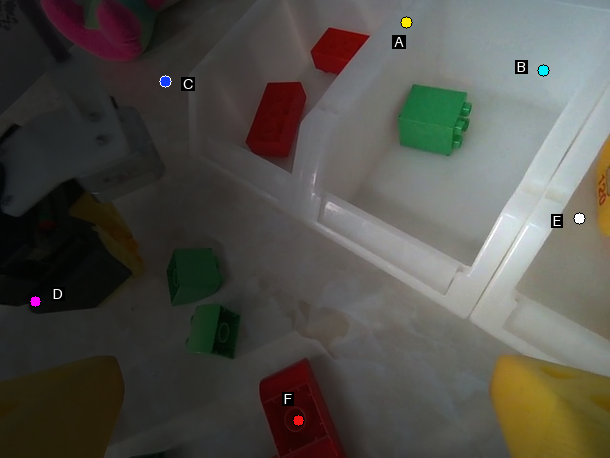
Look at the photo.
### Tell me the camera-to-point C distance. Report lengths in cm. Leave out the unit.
41.2

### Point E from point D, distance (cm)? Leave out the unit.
32.9

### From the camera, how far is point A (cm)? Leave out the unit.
23.5

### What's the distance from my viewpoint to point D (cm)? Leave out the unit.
21.3

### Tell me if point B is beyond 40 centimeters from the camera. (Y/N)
N

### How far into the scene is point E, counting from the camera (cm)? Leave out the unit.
23.0

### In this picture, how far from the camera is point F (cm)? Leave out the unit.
21.4

